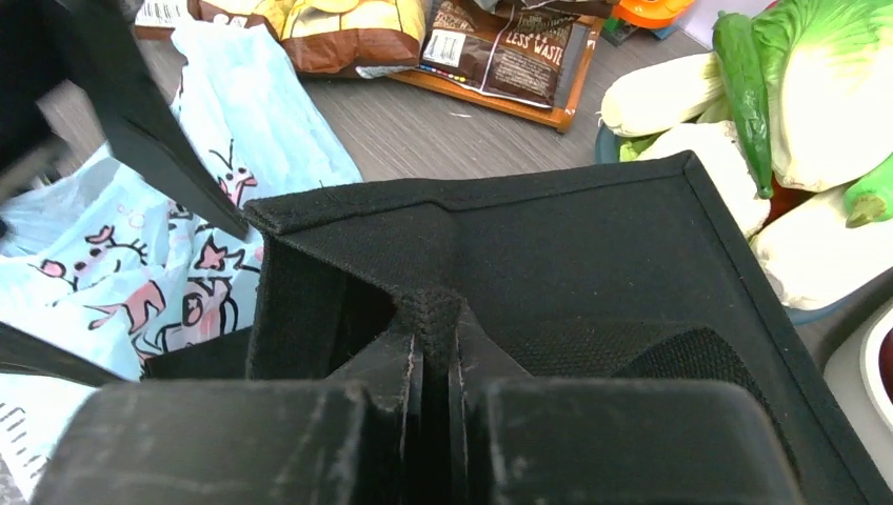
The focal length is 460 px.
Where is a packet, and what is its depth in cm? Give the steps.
Location: (491, 52)
Endpoints: (431, 33), (562, 63)
Size in pixels = sqrt((562 - 431)^2 + (63 - 33)^2) = 134 px
Real size: about 14.6 cm
Depth = focal length * real size / size in pixels = 460 * 14.6 / 134 = 50.1 cm
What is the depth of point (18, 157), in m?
0.188
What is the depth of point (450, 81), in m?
0.504
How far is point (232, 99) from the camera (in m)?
0.429
